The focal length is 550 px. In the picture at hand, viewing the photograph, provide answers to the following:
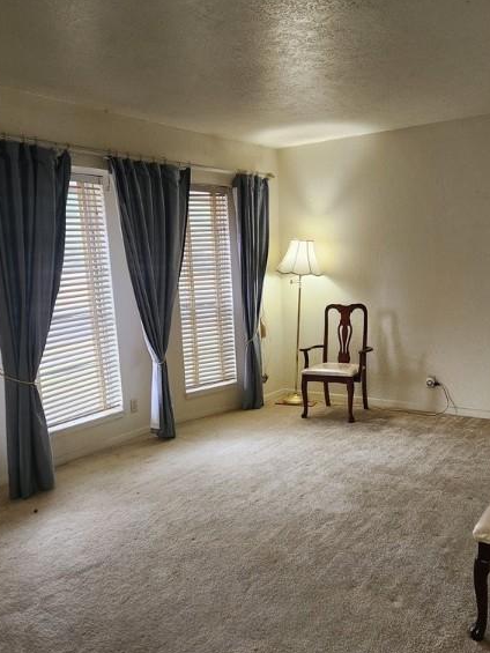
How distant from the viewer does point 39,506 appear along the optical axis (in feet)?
11.0

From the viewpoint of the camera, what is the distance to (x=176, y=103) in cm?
386

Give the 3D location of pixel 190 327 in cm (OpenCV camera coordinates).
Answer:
(-48, 2, 491)

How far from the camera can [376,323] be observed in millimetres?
5259

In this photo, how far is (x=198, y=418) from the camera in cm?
505

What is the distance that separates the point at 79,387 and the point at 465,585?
2.86 meters

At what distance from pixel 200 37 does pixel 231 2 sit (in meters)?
0.38

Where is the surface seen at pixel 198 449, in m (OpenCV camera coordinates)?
(-0.36, 0.96, 4.27)

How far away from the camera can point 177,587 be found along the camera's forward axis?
8.07ft

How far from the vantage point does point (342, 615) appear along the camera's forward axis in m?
2.21

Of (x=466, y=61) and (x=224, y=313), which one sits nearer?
(x=466, y=61)

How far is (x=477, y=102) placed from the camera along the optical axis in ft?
13.4

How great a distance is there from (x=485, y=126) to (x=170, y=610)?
4.25 meters

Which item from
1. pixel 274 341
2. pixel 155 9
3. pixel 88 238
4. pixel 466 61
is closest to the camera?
pixel 155 9

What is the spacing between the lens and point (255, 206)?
5.27 metres

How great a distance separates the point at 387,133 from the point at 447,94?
1198 mm

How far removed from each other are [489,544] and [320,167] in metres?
4.18

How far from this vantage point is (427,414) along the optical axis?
4965mm

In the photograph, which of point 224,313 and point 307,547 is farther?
point 224,313

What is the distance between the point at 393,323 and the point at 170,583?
11.2 ft

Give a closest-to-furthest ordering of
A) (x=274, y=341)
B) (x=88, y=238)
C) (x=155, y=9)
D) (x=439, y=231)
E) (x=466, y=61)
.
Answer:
(x=155, y=9) < (x=466, y=61) < (x=88, y=238) < (x=439, y=231) < (x=274, y=341)

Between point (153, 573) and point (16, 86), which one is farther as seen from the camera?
point (16, 86)

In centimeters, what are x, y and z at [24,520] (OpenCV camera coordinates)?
(-127, 112, 317)
